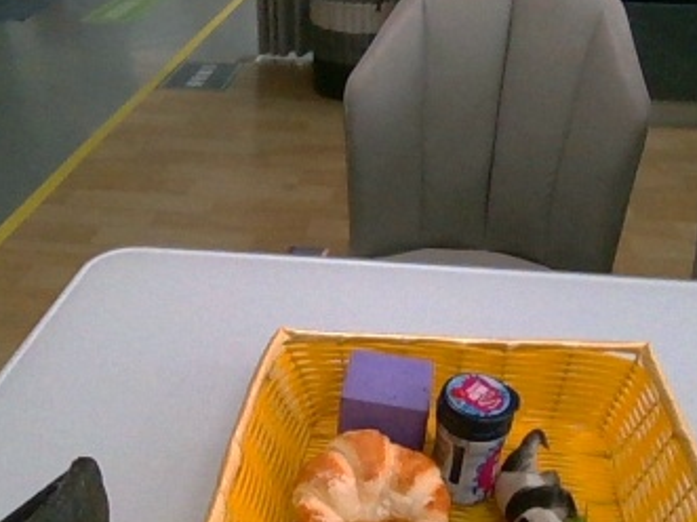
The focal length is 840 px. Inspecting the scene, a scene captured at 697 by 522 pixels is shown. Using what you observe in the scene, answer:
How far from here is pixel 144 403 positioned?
2.181 ft

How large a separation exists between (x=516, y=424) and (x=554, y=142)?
0.624 meters

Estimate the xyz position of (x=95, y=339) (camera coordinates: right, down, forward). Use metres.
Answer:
(-0.226, 0.071, 0.751)

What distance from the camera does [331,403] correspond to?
617 millimetres

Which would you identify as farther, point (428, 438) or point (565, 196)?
point (565, 196)

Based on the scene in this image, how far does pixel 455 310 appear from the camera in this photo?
31.26 inches

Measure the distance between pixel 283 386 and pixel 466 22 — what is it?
0.712 meters

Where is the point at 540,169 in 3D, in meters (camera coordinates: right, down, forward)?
(0.264, -0.124, 1.162)

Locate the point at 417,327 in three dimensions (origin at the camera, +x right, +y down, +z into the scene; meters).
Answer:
(0.064, 0.061, 0.764)

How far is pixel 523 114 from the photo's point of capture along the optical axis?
1.148 m

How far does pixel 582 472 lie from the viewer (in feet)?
1.860

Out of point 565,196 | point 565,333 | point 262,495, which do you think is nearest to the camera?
point 262,495

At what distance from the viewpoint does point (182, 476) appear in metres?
0.585

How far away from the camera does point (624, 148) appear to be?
106.8 centimetres

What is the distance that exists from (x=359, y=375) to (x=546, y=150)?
0.684 m

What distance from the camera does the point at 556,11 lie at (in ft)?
3.613

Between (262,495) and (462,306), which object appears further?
(462,306)

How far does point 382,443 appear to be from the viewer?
52.2cm

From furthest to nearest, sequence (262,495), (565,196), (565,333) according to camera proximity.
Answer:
(565,196)
(565,333)
(262,495)

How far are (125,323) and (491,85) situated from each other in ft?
2.066

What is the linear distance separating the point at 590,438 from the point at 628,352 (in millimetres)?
68

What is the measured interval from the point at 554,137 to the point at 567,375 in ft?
1.966
